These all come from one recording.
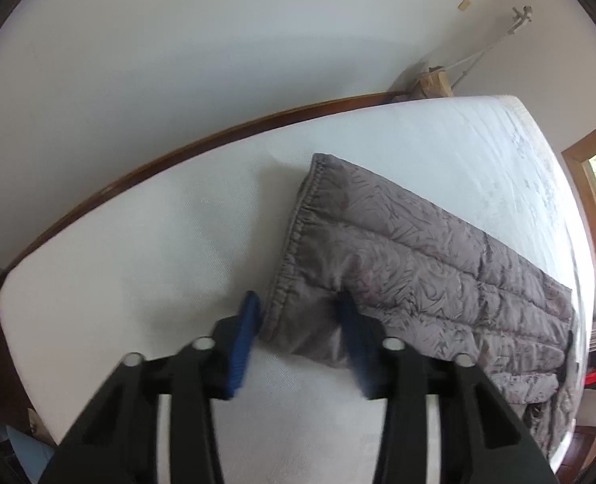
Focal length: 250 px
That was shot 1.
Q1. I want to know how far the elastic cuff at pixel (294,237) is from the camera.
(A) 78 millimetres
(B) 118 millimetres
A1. (B)

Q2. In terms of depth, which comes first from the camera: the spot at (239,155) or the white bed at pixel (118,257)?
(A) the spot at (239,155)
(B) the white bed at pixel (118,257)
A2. (B)

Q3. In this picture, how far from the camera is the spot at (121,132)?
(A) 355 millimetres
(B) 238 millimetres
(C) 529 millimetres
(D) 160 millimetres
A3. (C)

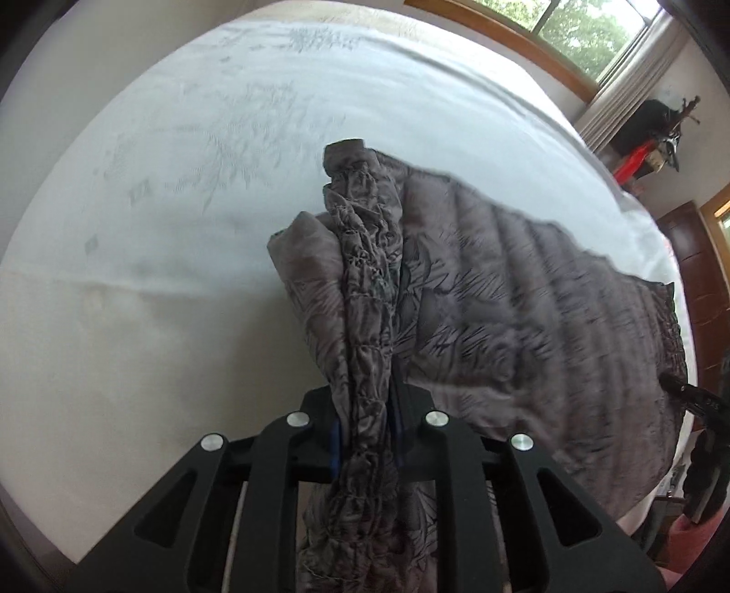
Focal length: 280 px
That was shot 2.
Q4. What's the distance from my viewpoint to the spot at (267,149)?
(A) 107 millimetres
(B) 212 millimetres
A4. (B)

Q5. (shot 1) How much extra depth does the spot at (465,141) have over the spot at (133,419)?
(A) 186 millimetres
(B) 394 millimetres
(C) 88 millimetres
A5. (A)

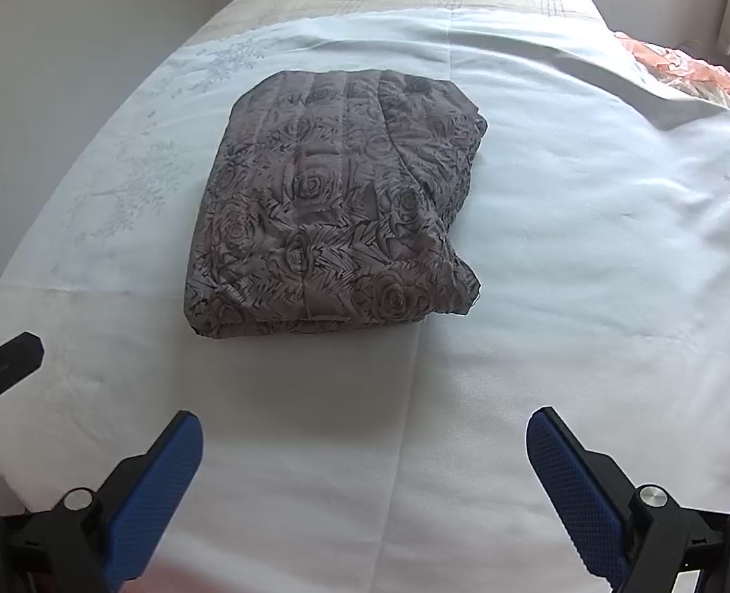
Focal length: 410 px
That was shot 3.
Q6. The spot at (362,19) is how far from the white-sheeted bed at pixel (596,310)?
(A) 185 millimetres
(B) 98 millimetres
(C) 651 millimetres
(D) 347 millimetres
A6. (C)

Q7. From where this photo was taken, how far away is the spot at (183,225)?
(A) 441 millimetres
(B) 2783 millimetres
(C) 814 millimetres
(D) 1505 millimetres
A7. (A)

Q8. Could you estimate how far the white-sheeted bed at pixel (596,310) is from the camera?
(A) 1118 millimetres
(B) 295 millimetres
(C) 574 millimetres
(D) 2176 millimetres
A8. (B)

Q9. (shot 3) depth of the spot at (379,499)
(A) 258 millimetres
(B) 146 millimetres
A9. (A)

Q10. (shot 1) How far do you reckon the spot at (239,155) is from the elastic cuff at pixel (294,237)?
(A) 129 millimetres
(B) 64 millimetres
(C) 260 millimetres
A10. (B)

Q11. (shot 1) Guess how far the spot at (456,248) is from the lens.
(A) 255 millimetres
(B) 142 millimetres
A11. (B)

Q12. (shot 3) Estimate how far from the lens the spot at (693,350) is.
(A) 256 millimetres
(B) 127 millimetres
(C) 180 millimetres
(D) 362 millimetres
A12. (A)

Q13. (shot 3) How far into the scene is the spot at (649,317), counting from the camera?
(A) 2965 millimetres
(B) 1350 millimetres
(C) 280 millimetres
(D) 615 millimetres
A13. (C)

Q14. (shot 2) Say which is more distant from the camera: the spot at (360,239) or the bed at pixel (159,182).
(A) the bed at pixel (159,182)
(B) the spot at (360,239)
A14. (A)

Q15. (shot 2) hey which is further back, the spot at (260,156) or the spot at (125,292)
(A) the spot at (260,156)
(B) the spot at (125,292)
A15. (A)

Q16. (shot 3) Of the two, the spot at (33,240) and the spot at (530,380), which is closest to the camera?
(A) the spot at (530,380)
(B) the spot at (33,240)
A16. (A)

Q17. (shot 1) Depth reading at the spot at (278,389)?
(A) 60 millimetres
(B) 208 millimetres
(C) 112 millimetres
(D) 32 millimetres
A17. (C)

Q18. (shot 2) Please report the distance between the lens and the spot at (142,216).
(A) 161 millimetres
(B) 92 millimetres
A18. (A)

